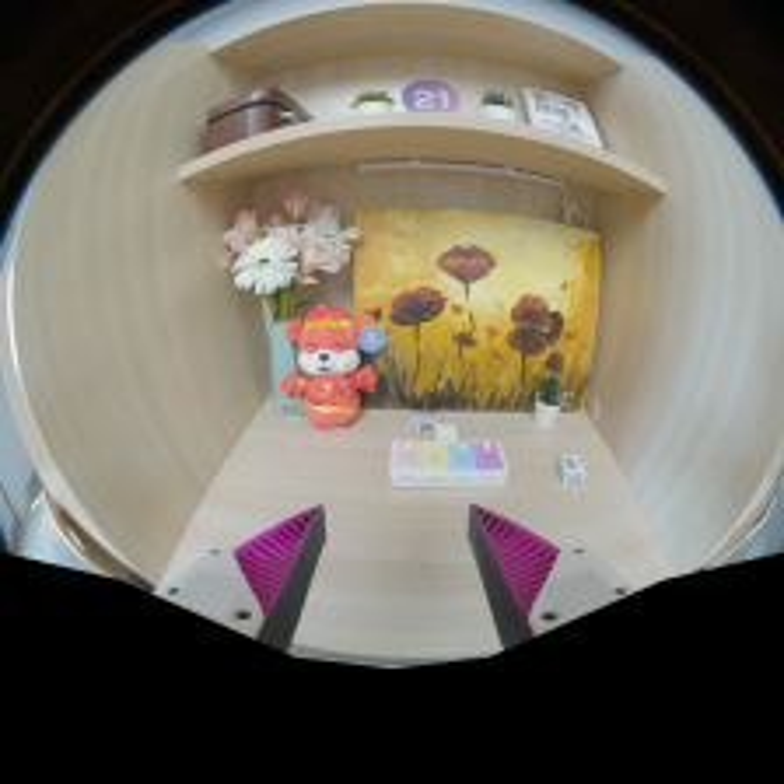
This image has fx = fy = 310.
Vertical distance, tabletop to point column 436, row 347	0.134 metres
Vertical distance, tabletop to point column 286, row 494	0.000 metres
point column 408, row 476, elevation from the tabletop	0.029 metres
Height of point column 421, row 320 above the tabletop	0.184 metres
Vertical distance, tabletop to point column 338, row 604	0.000 metres
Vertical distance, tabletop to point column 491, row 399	0.033 metres
